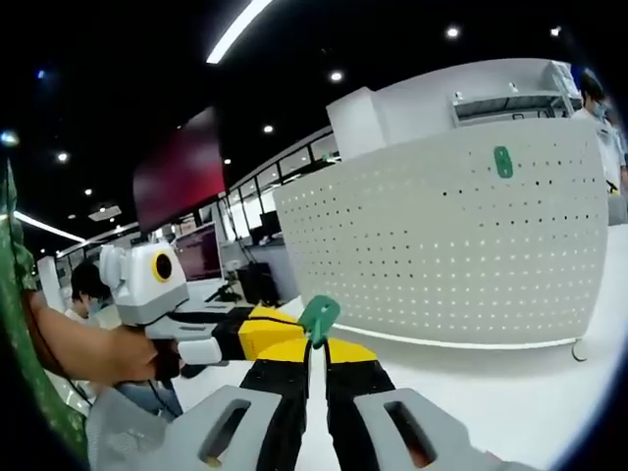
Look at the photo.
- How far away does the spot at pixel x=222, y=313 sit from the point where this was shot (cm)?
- Depth: 16.2 cm.
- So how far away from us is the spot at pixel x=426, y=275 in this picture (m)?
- About 0.310 m.
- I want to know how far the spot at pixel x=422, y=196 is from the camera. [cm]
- The spot at pixel x=422, y=196 sits about 28.0 cm away.
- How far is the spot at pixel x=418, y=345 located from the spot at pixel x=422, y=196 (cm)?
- That's roughly 28.4 cm.
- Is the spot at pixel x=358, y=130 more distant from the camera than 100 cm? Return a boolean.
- True
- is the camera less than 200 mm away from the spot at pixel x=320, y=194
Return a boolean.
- False
